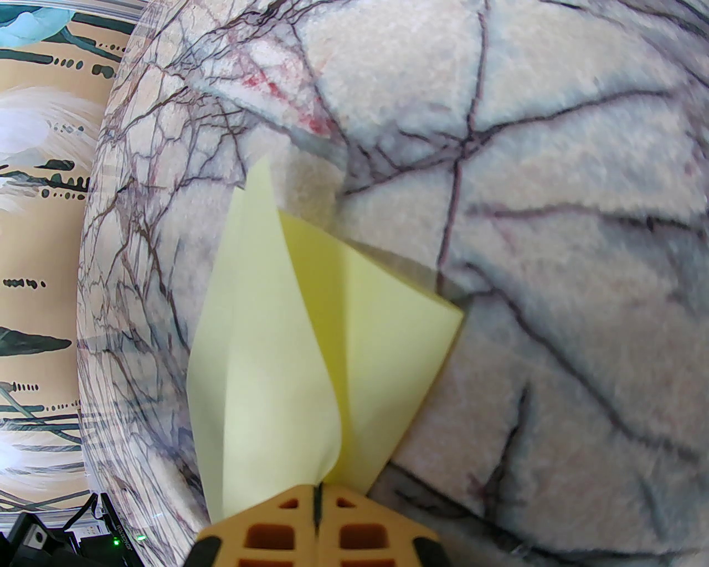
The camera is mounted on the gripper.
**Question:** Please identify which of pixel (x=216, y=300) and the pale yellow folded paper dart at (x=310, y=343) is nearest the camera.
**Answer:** the pale yellow folded paper dart at (x=310, y=343)

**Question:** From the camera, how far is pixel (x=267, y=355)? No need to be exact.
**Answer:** 11 centimeters

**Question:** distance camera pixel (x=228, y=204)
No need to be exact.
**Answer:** 14 centimeters

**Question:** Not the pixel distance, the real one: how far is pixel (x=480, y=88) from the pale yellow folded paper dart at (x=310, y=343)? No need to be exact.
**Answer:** 8 centimeters

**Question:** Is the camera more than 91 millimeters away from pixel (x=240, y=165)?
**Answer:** yes

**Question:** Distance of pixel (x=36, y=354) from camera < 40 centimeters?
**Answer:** no

